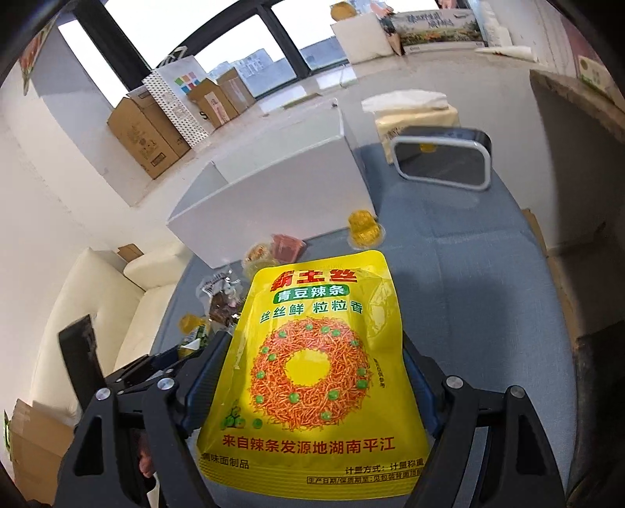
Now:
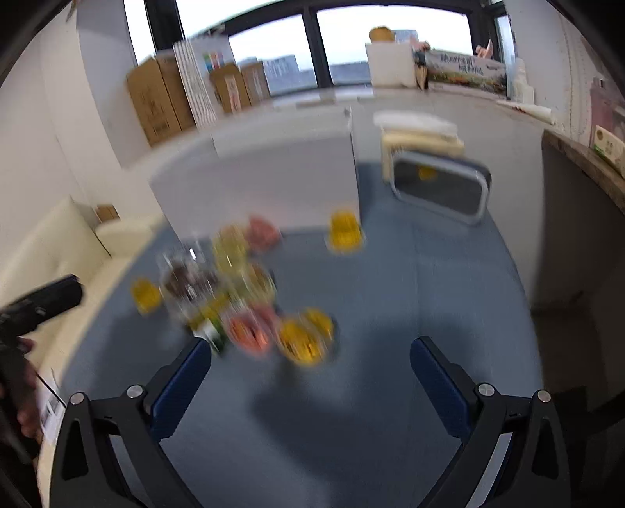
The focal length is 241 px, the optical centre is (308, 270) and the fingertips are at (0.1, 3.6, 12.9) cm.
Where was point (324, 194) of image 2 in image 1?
[336, 198]
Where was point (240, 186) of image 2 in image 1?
[255, 209]
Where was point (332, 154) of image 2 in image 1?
[333, 161]
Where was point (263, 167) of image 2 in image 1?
[272, 188]
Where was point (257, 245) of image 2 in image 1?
[286, 261]
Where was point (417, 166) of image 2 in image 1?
[416, 143]
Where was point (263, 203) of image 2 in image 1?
[282, 218]
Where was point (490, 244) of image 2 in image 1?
[503, 210]
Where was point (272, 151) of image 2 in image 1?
[275, 171]
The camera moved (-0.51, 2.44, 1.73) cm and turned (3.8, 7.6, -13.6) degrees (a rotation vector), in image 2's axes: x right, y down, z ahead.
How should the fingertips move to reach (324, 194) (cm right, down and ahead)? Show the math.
In image 1: (336, 198)
Lens distortion: small
With the camera's turn undone = (336, 198) rotated by (-3.8, -7.6, 13.6) degrees = (318, 220)
Shift in y = 220 - 194 = 26 px
Pixels from centre = 220 - 270 = -50 px
Depth = (focal length · move down - pixels from centre · move ahead) / shift = (241 · 2.44 - (-50) · 1.73) / 26 = (588.04 - (-86.5)) / 26 = 674.54 / 26 = 25.9 cm
Right of the camera ≈ 1.9 cm
Down from the camera ≈ -8.5 cm
Offset = (right, down, depth) - fingertips = (1.9, -8.5, 25.9) - (0.1, 3.6, 12.9) = (1.8, -12.1, 13.0) cm
Between the fingers? no
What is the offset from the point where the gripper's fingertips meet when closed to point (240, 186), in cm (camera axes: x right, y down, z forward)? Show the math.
In image 1: (255, 209)
Lens distortion: too large to triangulate
Depth by eye ≈ 26.3 cm
Right of the camera ≈ -7.9 cm
Down from the camera ≈ -9.9 cm
Offset = (right, down, depth) - fingertips = (-7.9, -9.9, 26.3) - (0.1, 3.6, 12.9) = (-8.0, -13.5, 13.4) cm
Between the fingers? no
